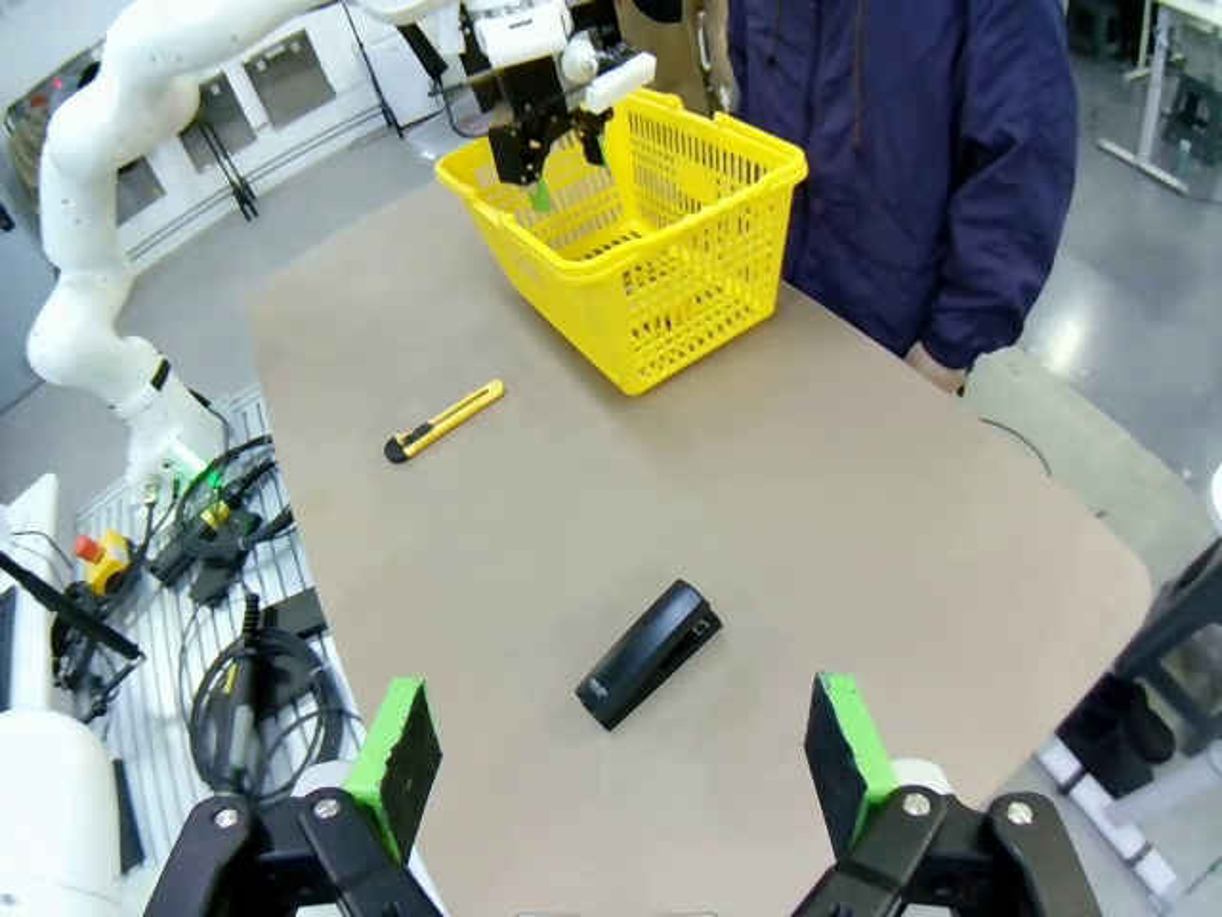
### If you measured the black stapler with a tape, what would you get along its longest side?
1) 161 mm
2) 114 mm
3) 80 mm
2

